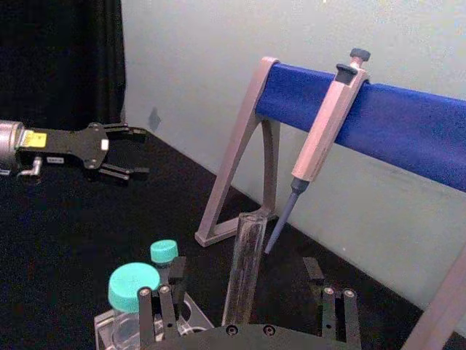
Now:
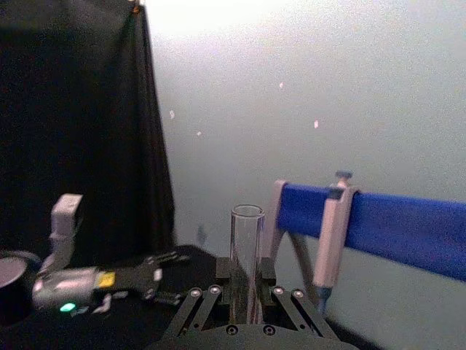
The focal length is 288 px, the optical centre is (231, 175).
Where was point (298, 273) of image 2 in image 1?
[257, 170]
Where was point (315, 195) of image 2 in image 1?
[312, 79]
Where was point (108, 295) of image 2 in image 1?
[39, 158]
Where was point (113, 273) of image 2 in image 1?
[44, 134]
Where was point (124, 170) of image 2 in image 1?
[64, 23]
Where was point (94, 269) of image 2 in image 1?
[17, 125]
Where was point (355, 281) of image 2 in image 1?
[317, 184]
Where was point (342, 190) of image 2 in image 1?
[355, 73]
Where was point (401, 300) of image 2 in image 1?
[358, 206]
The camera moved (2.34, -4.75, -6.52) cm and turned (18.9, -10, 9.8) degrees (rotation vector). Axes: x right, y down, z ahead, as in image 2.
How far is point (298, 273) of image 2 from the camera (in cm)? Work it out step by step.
Match in image 1: (257, 170)
Lens distortion: small
With the camera's turn undone = (257, 170) rotated by (-18.9, 10, -9.8) degrees = (319, 260)
Disparity in x = 319 - 298 = 21 px
Pixels from centre = 319 - 231 = 88 px
Depth = (focal length · move right - pixels from centre · move ahead) / disparity = (288 · 2.34 - 88 · (-6.52)) / 21 = (673.92 - (-573.76)) / 21 = 1247.68 / 21 = 59.4 cm
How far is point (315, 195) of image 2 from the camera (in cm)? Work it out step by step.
Match in image 1: (312, 79)
Lens distortion: small
With the camera's turn undone = (312, 79) rotated by (-18.9, 10, -9.8) degrees = (353, 158)
Disparity in x = 353 - 315 = 38 px
Pixels from centre = 353 - 231 = 122 px
Depth = (focal length · move right - pixels from centre · move ahead) / disparity = (288 · 2.34 - 122 · (-6.52)) / 38 = (673.92 - (-795.44)) / 38 = 1469.36 / 38 = 38.7 cm
